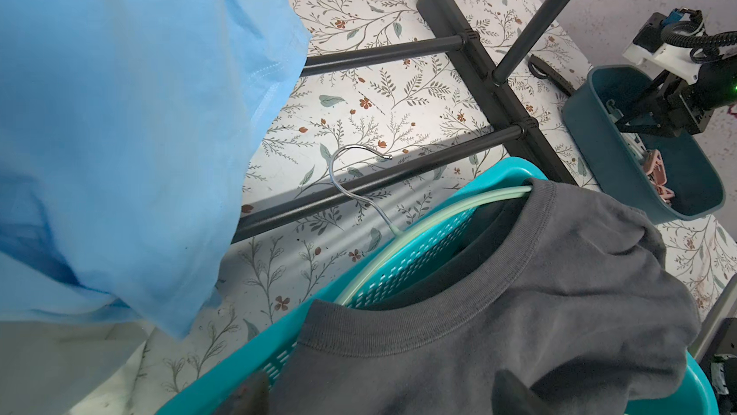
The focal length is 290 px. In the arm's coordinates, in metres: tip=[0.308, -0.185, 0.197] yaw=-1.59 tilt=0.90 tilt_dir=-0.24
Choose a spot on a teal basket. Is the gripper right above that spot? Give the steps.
Teal basket: pixel (683, 413)
Going straight down, the gripper lands at: (352, 374)
Error right in the picture ≈ 0.283 m
Error up in the picture ≈ -0.034 m
Picture right, in the arm's axes = (cos(yaw), sin(yaw)) = (cos(-1.59), sin(-1.59)) = (-0.019, -1.000)
Picture up, in the arm's axes = (-sin(yaw), cos(yaw)) = (1.000, -0.019)
Move = error right × picture right + error up × picture up = 0.283 × (-0.019, -1.000) + (-0.034) × (1.000, -0.019) = (-0.039, -0.282) m
New position = tip + move = (0.308, -0.185) + (-0.039, -0.282) = (0.269, -0.467) m
Distance to move = √((-0.039)² + (-0.282)²) = 0.285 m
Lined up (within 0.02 m)? 0.285 ≥ 0.02, so no
